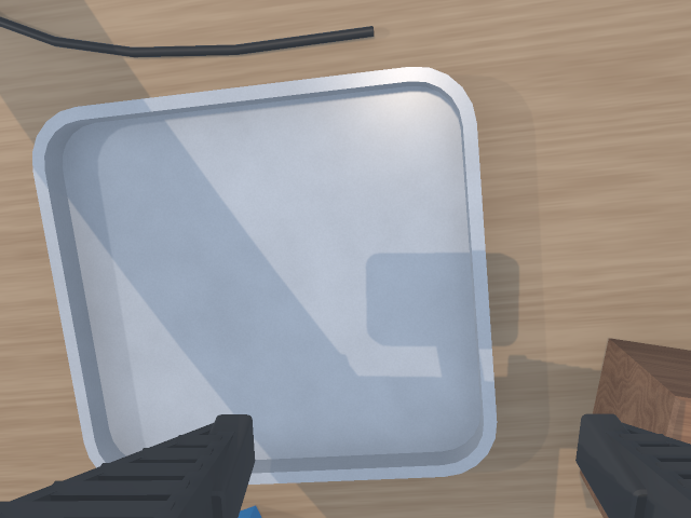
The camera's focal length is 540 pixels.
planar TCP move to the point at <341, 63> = 19 millimetres to the left, then 77 millimetres up
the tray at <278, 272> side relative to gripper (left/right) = left
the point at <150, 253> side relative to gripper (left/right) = left
